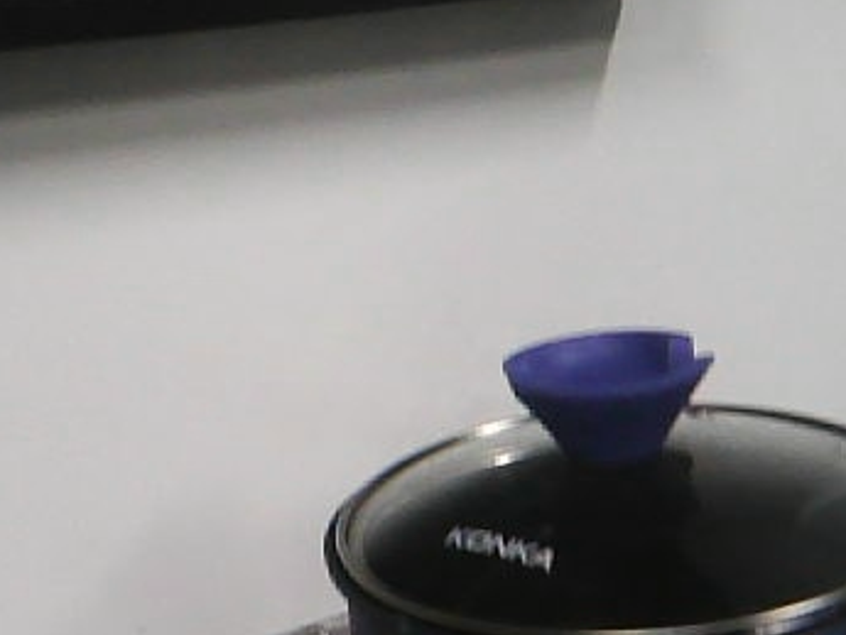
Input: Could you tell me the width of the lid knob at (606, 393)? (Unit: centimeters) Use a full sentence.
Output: The lid knob at (606, 393) is approximately 4.5 cm in width.
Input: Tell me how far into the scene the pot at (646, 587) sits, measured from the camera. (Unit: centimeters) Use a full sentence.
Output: The pot at (646, 587) has a depth from the camera of 29.8 cm.
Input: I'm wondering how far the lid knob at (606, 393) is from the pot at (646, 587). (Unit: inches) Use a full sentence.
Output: The segment joining the pot at (646, 587) and the lid knob at (606, 393) has a length of 2.1 in.
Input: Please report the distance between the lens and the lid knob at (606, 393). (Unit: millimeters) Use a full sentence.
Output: The estimated depth of the lid knob at (606, 393) from the camera is 320 mm.
